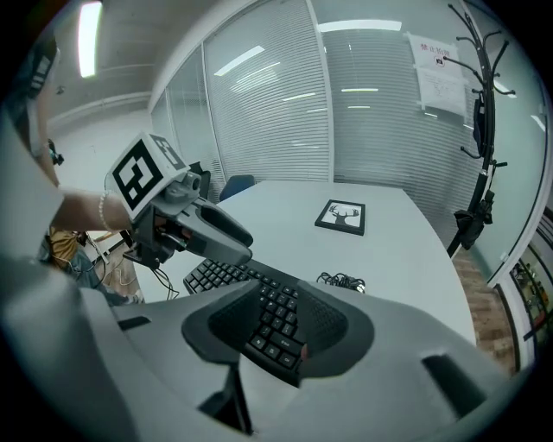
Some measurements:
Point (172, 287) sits 24.6 cm from the camera.
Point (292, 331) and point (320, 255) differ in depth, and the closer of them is point (292, 331).
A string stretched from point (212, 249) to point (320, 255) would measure 25.0 cm.
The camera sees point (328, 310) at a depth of 6.1 cm.
